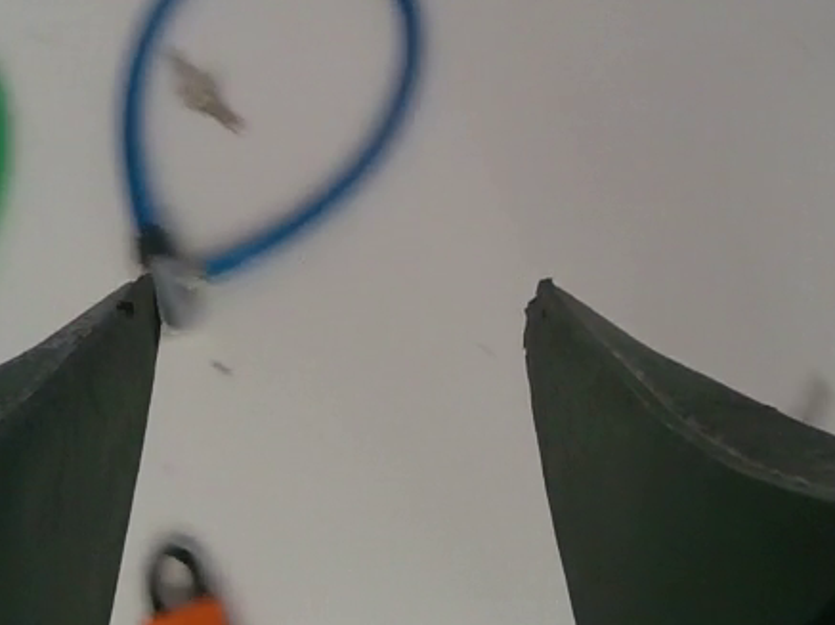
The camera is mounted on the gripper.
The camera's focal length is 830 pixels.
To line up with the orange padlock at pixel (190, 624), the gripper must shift left.
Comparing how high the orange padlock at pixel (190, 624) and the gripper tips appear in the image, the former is lower.
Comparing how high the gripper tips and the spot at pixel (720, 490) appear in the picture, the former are higher.
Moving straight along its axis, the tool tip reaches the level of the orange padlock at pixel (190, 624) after 1.3 centimetres.
